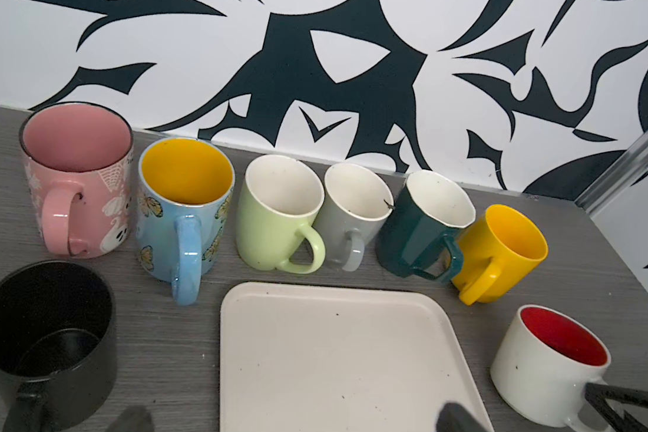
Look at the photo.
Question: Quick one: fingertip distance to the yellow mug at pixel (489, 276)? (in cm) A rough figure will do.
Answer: Approximately 41cm.

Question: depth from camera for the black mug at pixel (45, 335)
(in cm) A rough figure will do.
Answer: 32cm or so.

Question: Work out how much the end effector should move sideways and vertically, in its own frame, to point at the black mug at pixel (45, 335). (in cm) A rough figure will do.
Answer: Go 20cm to the left and 15cm down.

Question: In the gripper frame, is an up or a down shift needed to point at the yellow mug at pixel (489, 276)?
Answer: Shift down.

